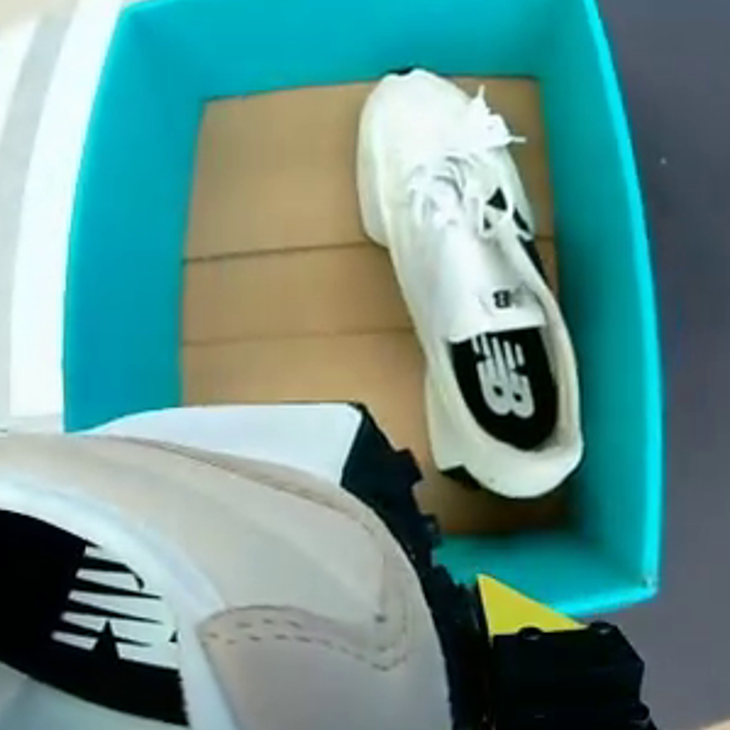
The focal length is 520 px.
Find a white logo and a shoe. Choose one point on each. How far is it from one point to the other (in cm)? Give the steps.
White logo: pixel (504, 386), depth ~ 31.6 cm
Shoe: pixel (445, 203), depth ~ 27.9 cm
Difference across the image ~ 11.0 cm
Depth difference = 31.6 - 27.9 = 3.7 cm
Total distance = sqrt(difference across the image**2 + depth difference**2) = sqrt(11.0**2 + 3.7**2) = 11.6 cm
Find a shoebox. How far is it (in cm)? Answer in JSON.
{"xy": [228, 281], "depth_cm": 35.6}
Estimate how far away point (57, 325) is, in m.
0.357
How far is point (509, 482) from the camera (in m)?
0.260
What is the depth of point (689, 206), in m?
0.375
